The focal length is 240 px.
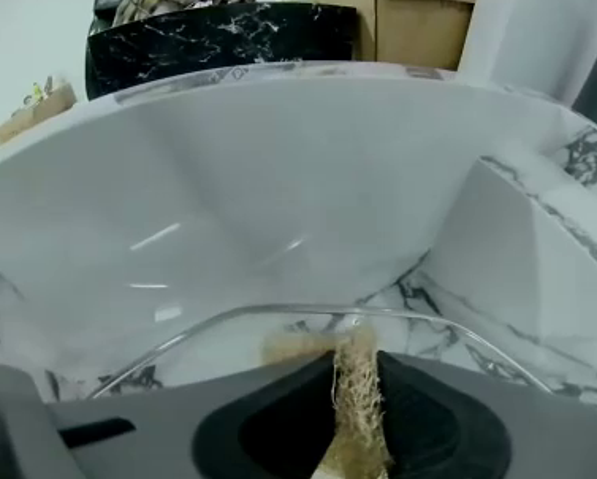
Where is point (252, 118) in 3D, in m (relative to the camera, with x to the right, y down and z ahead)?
(-0.015, -0.036, 0.069)

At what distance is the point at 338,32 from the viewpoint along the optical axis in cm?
38.9

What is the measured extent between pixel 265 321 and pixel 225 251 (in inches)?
3.59

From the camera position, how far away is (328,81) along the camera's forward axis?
66 mm

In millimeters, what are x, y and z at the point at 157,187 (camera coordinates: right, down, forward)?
(-47, -17, 77)

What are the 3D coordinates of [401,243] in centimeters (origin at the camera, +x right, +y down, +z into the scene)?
(7.0, 0.3, 15.4)

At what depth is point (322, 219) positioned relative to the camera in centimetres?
11.2

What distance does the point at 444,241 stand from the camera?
0.518ft

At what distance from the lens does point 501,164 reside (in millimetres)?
105

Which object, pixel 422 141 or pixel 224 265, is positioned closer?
pixel 422 141

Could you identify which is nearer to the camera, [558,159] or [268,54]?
[558,159]

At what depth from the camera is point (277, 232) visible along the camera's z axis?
0.110m

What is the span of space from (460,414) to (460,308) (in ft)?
0.442

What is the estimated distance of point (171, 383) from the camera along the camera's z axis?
15.7cm

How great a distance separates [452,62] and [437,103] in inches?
21.08

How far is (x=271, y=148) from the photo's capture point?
0.259ft

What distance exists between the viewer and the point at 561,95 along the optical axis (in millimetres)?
354

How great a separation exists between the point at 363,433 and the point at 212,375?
11.6 cm

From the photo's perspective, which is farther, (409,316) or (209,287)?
(409,316)

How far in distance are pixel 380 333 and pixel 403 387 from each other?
0.106 meters

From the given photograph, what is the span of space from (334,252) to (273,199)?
5.6 centimetres

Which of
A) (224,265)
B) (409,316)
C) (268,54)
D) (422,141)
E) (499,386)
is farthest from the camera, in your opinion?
(268,54)

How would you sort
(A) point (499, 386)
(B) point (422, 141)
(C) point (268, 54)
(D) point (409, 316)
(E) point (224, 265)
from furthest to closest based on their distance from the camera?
1. (C) point (268, 54)
2. (D) point (409, 316)
3. (E) point (224, 265)
4. (B) point (422, 141)
5. (A) point (499, 386)
